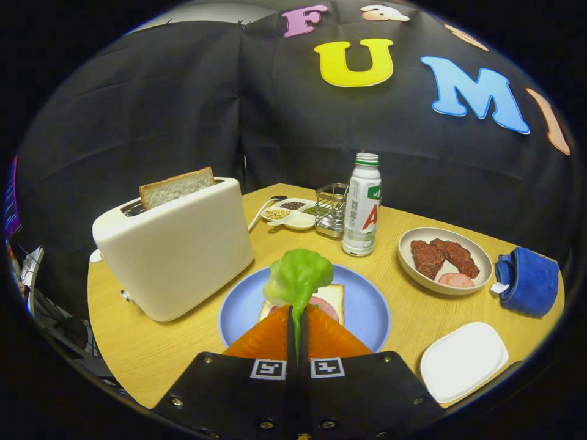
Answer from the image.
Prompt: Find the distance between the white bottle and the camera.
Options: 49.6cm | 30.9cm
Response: 30.9cm

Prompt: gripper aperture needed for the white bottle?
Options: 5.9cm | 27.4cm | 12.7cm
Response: 5.9cm

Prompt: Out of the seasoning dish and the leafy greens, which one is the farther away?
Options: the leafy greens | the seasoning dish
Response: the seasoning dish

